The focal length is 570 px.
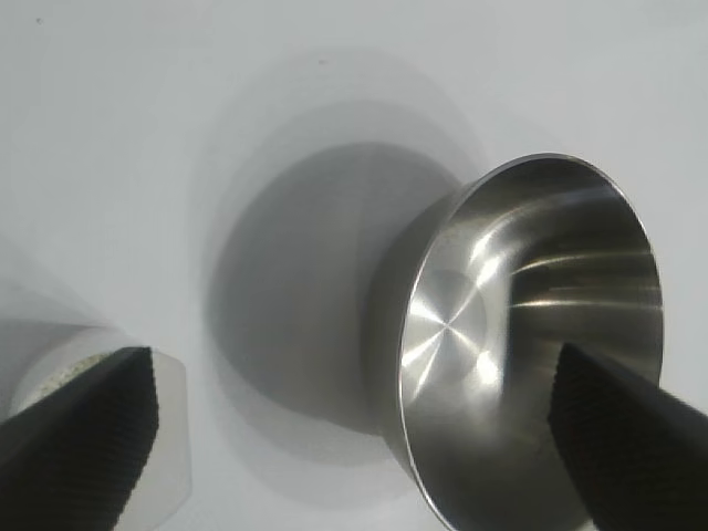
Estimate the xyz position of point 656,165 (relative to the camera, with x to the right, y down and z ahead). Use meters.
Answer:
(0.269, -0.078, 0.524)

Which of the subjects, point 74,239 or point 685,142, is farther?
point 685,142

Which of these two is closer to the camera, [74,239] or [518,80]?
[74,239]

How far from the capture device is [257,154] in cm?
32.9

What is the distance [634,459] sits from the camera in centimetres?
9.3

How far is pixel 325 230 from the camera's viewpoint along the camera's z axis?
1.155 ft

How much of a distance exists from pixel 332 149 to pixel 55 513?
289 millimetres

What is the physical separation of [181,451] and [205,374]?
0.136 ft

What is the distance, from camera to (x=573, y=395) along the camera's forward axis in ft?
0.374

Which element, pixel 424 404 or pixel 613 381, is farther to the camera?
pixel 424 404

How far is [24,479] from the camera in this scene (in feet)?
0.255

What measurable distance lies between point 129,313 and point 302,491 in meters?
0.149

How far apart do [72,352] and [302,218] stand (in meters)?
0.144

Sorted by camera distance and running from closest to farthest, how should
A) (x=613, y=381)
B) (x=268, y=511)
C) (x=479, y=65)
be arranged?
(x=613, y=381), (x=268, y=511), (x=479, y=65)

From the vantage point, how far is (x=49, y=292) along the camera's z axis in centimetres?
27.3

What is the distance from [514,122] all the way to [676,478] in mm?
381

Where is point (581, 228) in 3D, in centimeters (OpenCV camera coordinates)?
(13.0, -1.3, 34.0)

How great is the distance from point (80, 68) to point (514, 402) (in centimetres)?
31.5

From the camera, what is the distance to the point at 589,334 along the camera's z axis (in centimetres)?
35.9

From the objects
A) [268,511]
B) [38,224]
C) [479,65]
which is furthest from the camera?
[479,65]

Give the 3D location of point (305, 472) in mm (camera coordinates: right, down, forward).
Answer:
(-33, 133, 345)

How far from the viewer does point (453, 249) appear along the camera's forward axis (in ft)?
1.205

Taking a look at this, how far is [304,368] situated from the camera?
1.129 feet
